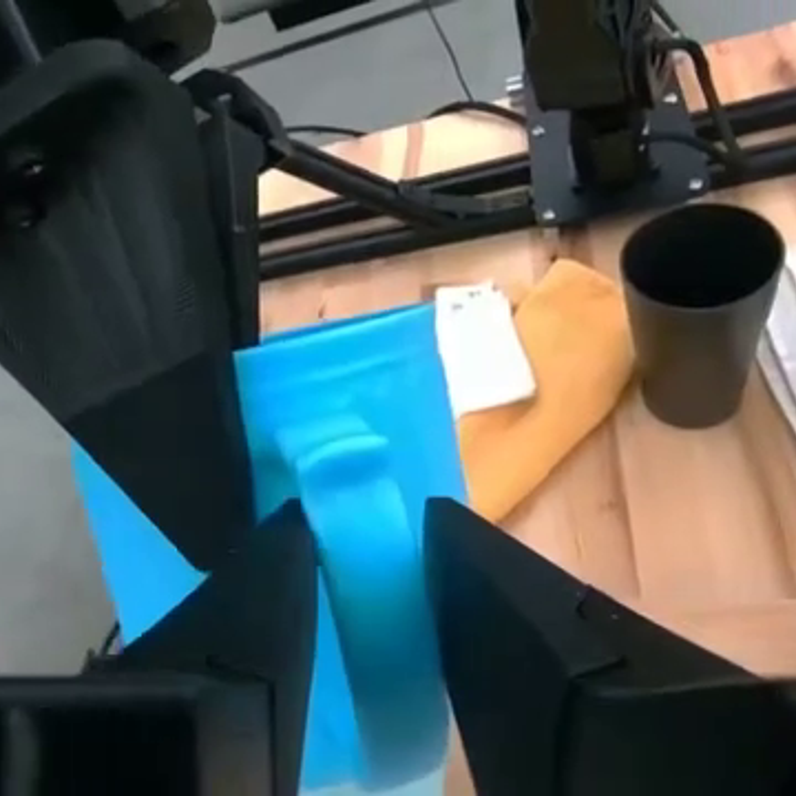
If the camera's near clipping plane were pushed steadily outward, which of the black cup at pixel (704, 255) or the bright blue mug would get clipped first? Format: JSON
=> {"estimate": "the bright blue mug"}
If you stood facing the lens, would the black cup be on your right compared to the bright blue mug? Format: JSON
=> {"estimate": "no"}
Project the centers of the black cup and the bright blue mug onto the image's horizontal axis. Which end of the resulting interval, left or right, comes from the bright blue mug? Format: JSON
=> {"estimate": "left"}
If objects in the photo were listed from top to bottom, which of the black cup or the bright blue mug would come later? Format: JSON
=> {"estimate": "the bright blue mug"}
